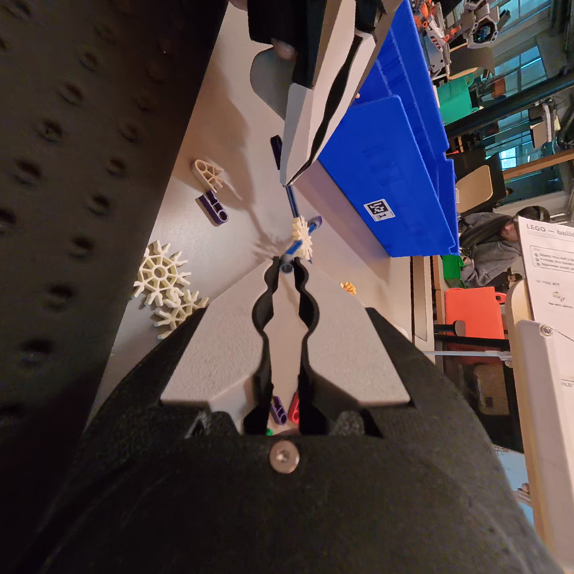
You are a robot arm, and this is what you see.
**Depth check: is point (557, 493) in front of the grey sleeve at (286, 267) from the camera's point of view?**
No.

**Check whether the distance from the camera to point (475, 327) is below 300 cm.**
Yes.

**Find the depth of point (273, 10). Measure in cm. Round it.**
13

**How far back from the lens is point (8, 453), in cm? Round it.**
9

**What's the depth to point (8, 431), in cm? Round it.**
9

**what is distance of point (400, 159) to the camera
Measure in cm. Round it.**
27

